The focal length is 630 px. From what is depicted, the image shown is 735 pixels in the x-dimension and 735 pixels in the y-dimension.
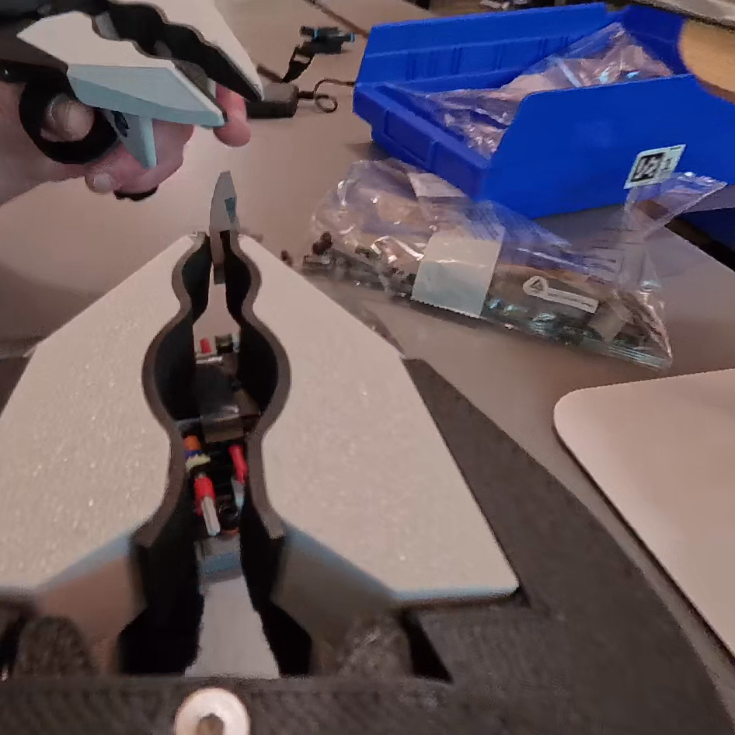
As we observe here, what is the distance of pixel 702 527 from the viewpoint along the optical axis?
30.1 cm

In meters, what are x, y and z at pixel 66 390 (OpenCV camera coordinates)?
(-0.042, 0.003, 0.081)

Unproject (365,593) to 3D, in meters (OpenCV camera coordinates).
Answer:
(-0.001, 0.023, 0.069)

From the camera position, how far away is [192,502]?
0.821 ft

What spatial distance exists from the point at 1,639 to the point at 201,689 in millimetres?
21

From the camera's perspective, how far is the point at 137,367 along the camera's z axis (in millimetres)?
87

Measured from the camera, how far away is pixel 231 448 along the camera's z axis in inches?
10.01

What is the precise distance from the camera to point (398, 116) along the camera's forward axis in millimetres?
515

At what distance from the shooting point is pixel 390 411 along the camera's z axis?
89 mm

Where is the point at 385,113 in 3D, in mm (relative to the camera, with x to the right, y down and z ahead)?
(11, -218, 529)

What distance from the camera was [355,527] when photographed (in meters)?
0.074

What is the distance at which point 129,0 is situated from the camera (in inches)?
8.72

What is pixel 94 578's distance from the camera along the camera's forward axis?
6.3 centimetres

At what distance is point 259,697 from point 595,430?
0.301m
